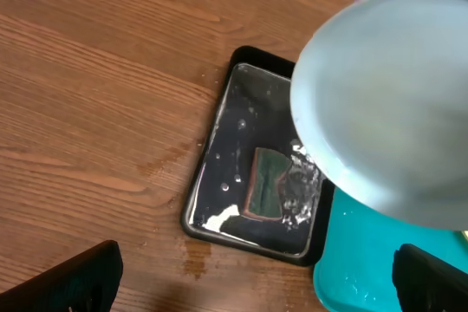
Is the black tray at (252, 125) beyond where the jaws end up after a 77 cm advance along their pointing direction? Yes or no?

no

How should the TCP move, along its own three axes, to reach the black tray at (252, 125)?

left 0.9 cm / down 6.6 cm / forward 31.5 cm

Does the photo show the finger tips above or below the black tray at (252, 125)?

below

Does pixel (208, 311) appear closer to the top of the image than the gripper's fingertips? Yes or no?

no

